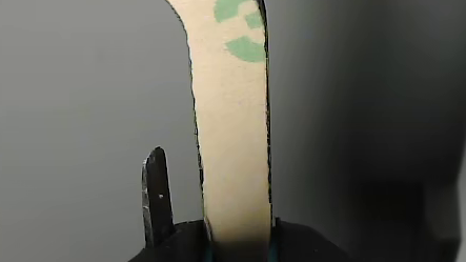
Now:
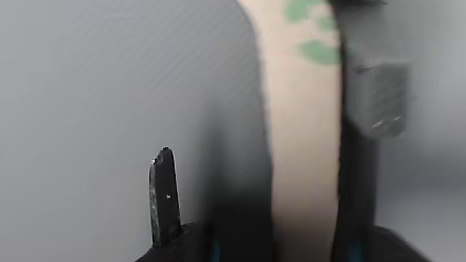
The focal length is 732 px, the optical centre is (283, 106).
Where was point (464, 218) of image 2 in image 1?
out of view
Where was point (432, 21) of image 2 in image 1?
out of view
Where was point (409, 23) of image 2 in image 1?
out of view
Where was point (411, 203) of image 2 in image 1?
out of view
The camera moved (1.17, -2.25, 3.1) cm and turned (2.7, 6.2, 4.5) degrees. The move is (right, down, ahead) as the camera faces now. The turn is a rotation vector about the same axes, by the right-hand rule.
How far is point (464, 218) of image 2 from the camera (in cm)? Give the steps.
Match in image 1: out of view, so can't triangulate
Depth by eye ≈ 19.9 cm
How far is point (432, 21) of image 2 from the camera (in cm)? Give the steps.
Match in image 1: out of view, so can't triangulate
Depth by eye ≈ 16.8 cm
